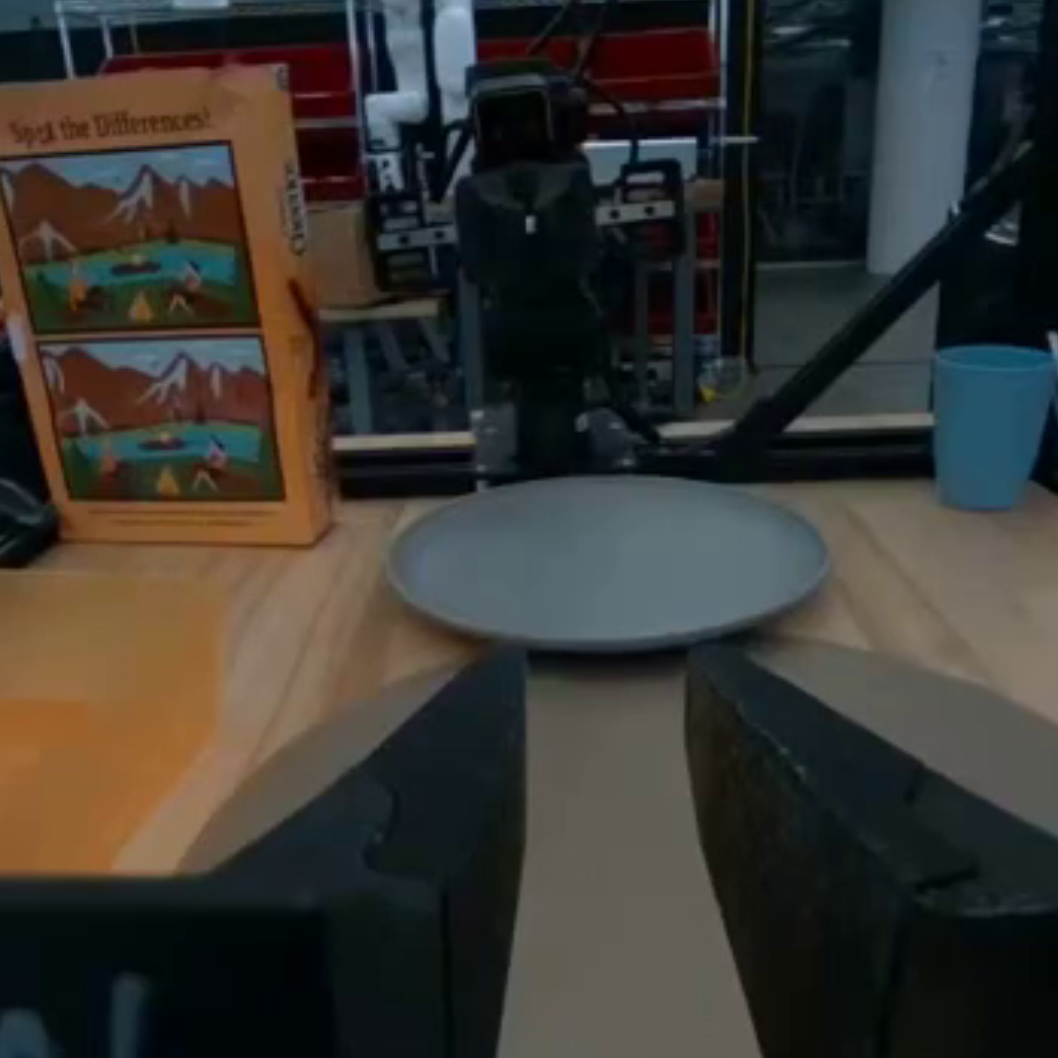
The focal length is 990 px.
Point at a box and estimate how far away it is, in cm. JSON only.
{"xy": [138, 183], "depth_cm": 59.5}
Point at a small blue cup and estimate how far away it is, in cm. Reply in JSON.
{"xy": [989, 378], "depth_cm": 64.9}
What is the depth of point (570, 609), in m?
0.560
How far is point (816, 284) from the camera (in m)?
5.105
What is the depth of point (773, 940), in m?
0.080
